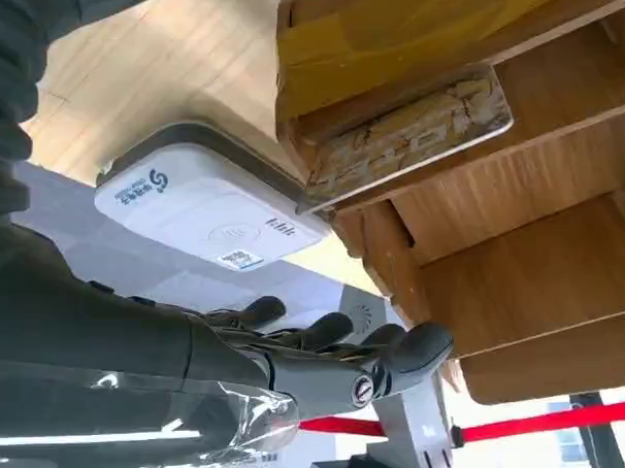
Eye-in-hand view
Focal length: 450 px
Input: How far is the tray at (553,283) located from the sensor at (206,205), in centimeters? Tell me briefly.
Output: That's roughly 17.6 cm.
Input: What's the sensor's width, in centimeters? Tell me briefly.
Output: roughly 12.3 cm
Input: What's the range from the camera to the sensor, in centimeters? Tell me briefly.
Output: It's 24.4 cm away.
